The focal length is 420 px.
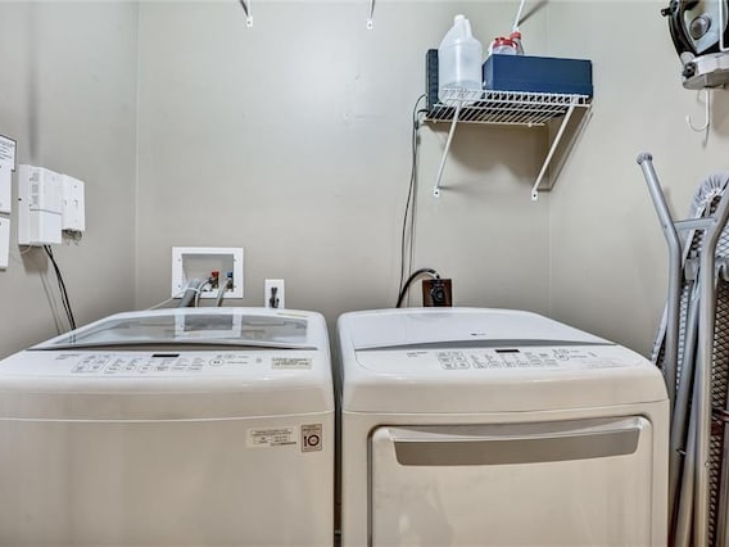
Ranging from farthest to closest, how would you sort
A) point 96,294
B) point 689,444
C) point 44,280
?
point 96,294 → point 44,280 → point 689,444

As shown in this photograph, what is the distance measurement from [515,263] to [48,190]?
1542mm

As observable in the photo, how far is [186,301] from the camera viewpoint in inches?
56.5

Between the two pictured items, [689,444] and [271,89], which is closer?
[689,444]

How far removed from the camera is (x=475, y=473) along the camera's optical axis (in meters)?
0.75

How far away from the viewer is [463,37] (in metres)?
1.40

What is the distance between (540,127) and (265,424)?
1.56 m

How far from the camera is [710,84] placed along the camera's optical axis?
94cm

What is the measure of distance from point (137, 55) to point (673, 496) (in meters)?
2.07

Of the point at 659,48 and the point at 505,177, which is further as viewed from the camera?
the point at 505,177

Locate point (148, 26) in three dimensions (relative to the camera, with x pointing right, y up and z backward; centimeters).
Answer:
(-80, 92, -155)

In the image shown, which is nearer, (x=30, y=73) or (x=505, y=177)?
(x=30, y=73)

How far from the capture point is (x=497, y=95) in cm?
140

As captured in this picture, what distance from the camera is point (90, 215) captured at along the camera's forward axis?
4.19ft

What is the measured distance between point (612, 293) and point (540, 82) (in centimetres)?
72

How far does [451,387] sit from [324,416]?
228 millimetres

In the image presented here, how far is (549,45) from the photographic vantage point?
5.50 ft

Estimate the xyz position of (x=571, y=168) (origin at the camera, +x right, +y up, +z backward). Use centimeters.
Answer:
(76, 38, -155)

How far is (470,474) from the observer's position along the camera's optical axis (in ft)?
2.45

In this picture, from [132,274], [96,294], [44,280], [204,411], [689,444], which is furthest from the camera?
[132,274]

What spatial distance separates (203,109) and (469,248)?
45.0 inches

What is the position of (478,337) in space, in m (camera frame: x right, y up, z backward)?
(0.26, -0.14, -0.96)

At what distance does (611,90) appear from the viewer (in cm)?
133
